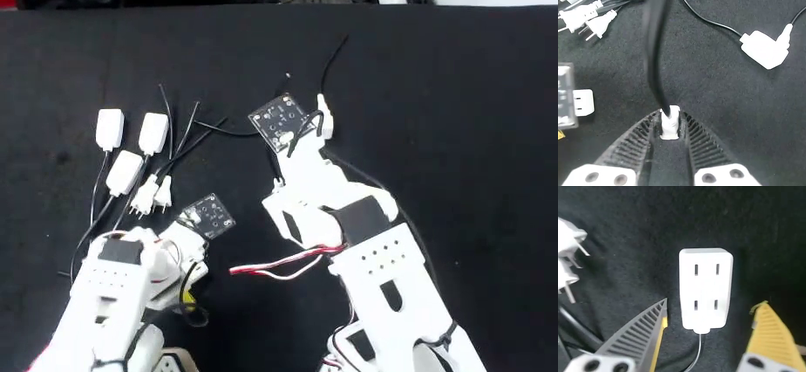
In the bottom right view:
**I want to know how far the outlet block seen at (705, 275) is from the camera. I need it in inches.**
4.3 inches

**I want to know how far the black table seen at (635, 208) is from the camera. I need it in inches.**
4.6 inches

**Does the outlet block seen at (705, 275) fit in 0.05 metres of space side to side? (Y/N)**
Y

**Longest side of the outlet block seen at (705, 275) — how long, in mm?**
59 millimetres

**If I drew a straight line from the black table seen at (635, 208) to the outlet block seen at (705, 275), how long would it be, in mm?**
64 millimetres

